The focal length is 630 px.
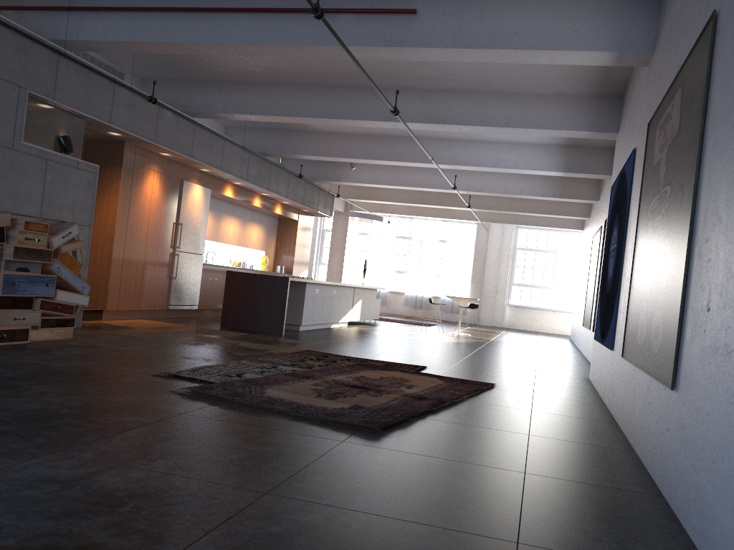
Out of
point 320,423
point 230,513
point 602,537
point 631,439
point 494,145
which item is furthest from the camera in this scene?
point 494,145

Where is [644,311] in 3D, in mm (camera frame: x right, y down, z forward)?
(1877, 172, 4753)

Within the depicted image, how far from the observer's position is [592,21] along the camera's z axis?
6.15 metres

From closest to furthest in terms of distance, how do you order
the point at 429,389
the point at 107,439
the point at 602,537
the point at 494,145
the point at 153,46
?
the point at 602,537 < the point at 107,439 < the point at 429,389 < the point at 153,46 < the point at 494,145

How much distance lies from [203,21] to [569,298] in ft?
60.0

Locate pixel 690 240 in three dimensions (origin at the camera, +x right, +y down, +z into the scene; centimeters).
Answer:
(166, -27, 354)

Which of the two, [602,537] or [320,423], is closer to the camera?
[602,537]

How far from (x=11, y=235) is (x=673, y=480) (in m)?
6.22

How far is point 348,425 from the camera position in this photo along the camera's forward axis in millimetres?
4274

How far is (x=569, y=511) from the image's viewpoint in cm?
303

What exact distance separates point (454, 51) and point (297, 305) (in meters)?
6.26

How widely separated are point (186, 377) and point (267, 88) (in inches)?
238

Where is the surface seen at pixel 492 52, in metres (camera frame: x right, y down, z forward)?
(1.00, -2.40, 6.46)

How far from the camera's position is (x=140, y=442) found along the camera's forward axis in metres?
3.39

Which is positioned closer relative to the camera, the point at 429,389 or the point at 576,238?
the point at 429,389

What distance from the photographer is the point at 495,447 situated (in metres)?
4.19

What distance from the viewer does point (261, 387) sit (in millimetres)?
5297

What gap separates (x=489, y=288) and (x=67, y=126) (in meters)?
17.2

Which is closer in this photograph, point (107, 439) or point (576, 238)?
point (107, 439)

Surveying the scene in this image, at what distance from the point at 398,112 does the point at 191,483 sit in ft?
21.1

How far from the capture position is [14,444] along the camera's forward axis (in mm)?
3109

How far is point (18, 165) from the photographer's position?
7.09 meters

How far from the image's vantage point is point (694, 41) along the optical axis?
407 centimetres
